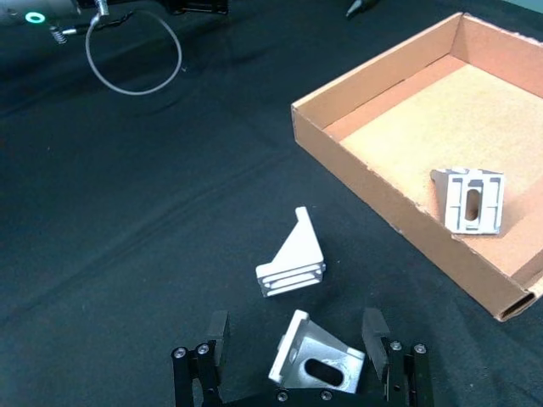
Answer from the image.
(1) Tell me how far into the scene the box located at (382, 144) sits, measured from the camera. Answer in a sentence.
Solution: It's about 0.28 meters away.
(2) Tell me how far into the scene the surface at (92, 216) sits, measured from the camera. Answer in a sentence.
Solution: It's about 0.28 meters away.
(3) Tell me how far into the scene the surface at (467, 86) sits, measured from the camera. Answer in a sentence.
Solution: It's about 0.31 meters away.
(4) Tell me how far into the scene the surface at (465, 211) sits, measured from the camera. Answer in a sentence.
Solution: It's about 0.22 meters away.
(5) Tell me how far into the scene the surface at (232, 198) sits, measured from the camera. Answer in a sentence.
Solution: It's about 0.27 meters away.
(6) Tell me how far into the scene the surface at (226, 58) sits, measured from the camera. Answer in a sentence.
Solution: It's about 0.39 meters away.
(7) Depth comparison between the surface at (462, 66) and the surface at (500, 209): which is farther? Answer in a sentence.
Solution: The farther one is the surface at (462, 66).
